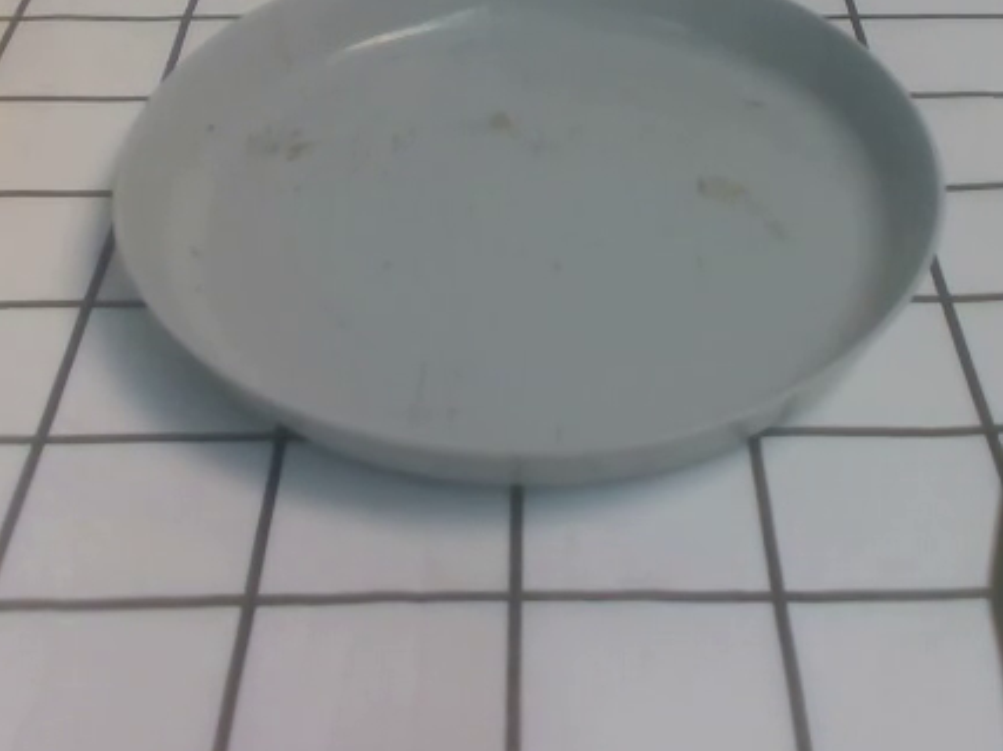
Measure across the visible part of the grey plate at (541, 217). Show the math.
Actual size ~ 18.9 cm
Edges: (116, 215), (938, 215)
Size in the image = 938 - 116 = 822 px
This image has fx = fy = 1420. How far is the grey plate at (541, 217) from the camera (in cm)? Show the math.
Distance from the camera = focal length * actual size / size in the image = 1420 * 18.9 / 822 = 32.6 cm
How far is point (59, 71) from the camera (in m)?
0.402
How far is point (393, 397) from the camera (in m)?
0.306
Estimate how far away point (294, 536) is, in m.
0.281
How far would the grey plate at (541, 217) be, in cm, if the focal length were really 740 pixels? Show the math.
Distance from the camera = focal length * actual size / size in the image = 740 * 18.9 / 822 = 17.0 cm
